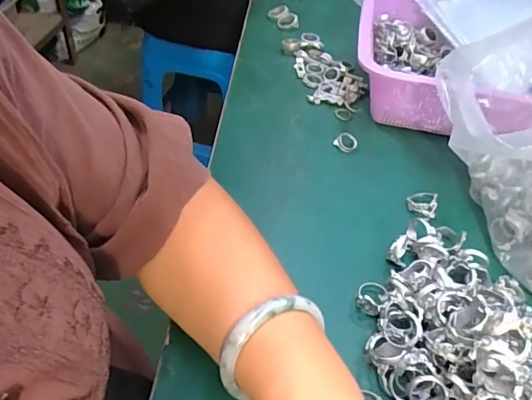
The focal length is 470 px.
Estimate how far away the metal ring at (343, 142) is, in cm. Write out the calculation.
Opposite edges: (338, 135), (354, 150)
Physical span ≈ 2.4 cm
Span in the image = sqrt((354 - 338)^2 + (150 - 135)^2) = 22 px
Depth = focal length * physical span / span in the image = 470 * 2.4 / 22 = 51.3 cm
